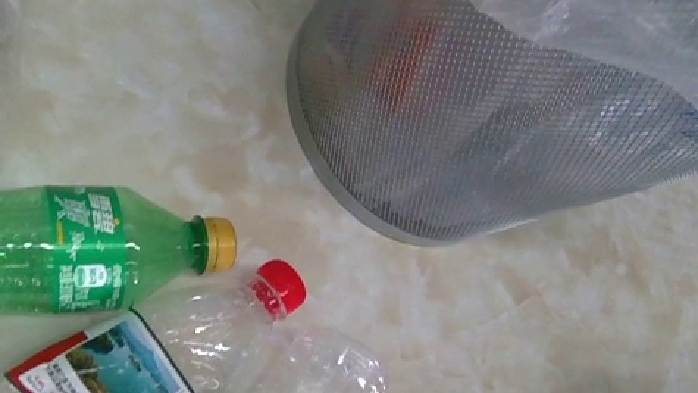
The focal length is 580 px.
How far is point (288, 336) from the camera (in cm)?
36.3
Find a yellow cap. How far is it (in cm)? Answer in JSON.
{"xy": [219, 228], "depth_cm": 30.9}
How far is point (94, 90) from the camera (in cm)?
33.9
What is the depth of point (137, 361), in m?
0.274
